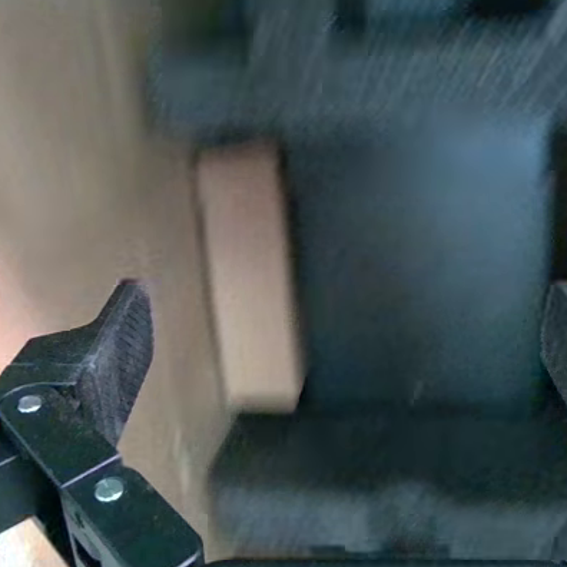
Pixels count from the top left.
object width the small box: 0.061m
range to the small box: 0.424m
